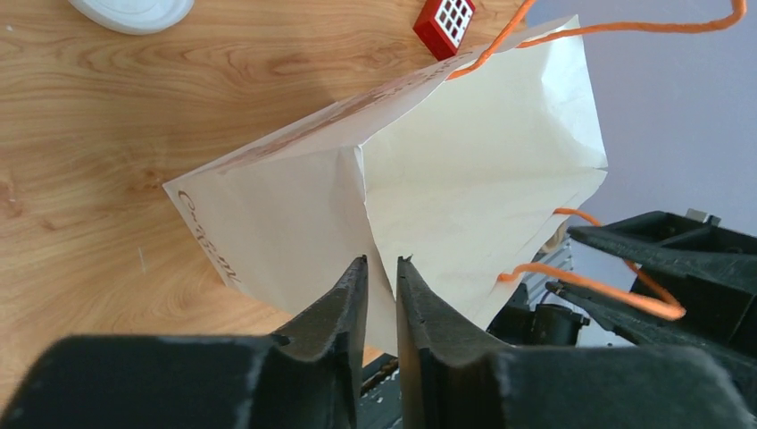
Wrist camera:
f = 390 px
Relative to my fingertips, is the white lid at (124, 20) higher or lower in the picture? higher
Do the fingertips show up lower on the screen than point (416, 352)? no
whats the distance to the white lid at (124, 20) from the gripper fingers 0.287 meters
